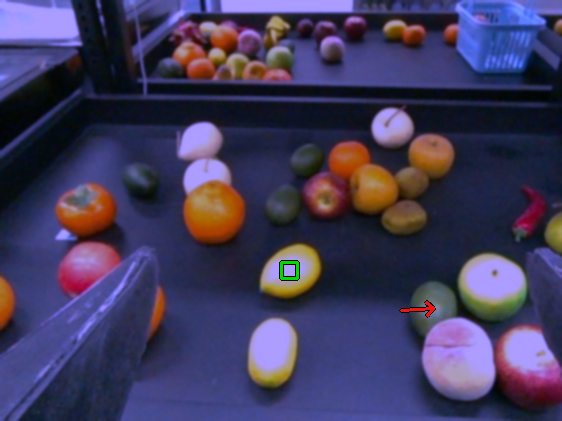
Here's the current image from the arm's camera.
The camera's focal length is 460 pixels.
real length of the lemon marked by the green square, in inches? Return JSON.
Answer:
{"answer_in": 3.6}
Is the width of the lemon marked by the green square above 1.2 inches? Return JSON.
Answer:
{"answer": true}
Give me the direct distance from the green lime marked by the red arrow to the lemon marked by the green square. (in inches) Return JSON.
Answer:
{"answer_in": 7.4}
